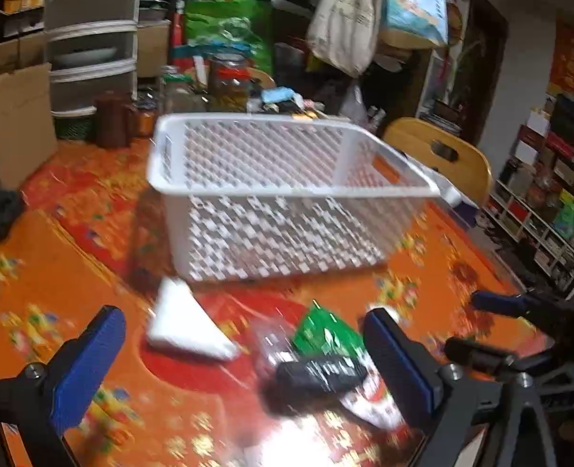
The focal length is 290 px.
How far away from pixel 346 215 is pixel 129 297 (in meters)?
0.23

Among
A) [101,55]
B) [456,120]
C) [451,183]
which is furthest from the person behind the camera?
[456,120]

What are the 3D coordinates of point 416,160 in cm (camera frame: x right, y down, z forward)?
(41.8, -22.4, 85.1)

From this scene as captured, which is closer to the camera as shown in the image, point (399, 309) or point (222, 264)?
point (222, 264)

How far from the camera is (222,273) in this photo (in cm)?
28.7

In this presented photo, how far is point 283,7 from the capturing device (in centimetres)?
118.1

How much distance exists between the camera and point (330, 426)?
0.21 meters

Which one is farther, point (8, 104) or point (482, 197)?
point (482, 197)

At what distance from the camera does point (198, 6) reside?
911 mm

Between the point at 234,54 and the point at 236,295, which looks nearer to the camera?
the point at 236,295

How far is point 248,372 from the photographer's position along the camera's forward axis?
0.23 metres

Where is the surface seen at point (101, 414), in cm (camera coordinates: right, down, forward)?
(-14.0, 14.8, 16.5)

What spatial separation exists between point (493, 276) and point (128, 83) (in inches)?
34.26

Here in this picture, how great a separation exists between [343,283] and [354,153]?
0.724 feet

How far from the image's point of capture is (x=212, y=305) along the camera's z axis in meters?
0.28

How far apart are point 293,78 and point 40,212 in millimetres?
1207

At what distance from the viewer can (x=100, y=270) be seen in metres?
0.28

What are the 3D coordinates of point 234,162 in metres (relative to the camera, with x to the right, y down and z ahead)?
(-0.077, -0.105, 0.419)

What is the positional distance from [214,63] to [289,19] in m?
0.88

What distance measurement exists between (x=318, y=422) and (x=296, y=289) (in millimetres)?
150

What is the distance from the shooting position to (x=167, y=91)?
1.708ft

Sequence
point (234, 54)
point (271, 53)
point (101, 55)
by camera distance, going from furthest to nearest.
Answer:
point (271, 53) → point (234, 54) → point (101, 55)

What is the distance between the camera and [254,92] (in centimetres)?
74.5
